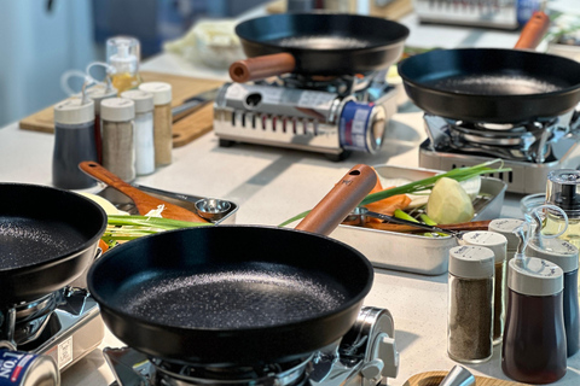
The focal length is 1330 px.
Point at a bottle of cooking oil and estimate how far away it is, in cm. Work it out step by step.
Position in the image: (123, 63)
Edges: (121, 36), (126, 89)
Span in the image = √((126 − 121)² + (89 − 36)²) = 53 px
Physical span ≈ 7.8 cm
Distance = focal length × physical span ÷ span in the image = 1330 × 7.8 ÷ 53 = 195.7 cm
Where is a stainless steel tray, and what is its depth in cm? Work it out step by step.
Position in the image: (411, 243)
Edges: (361, 252), (504, 194)
Span in the image = √((504 − 361)² + (252 − 194)²) = 154 px
Physical span ≈ 18.2 cm
Distance = focal length × physical span ÷ span in the image = 1330 × 18.2 ÷ 154 = 157.2 cm
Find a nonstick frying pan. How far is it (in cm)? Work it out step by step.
Position in the image: (238, 286)
Edges: (103, 313), (369, 264)
Span in the image = √((369 − 103)² + (313 − 264)²) = 270 px
Physical span ≈ 25.5 cm
Distance = focal length × physical span ÷ span in the image = 1330 × 25.5 ÷ 270 = 125.6 cm
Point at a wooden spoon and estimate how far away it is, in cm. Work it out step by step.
Position in the image: (138, 194)
Edges: (79, 164), (206, 221)
Span in the image = √((206 − 79)² + (221 − 164)²) = 139 px
Physical span ≈ 17.3 cm
Distance = focal length × physical span ÷ span in the image = 1330 × 17.3 ÷ 139 = 165.5 cm
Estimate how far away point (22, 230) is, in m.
1.379
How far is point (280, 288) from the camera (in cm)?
127.6
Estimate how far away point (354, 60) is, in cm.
190.4
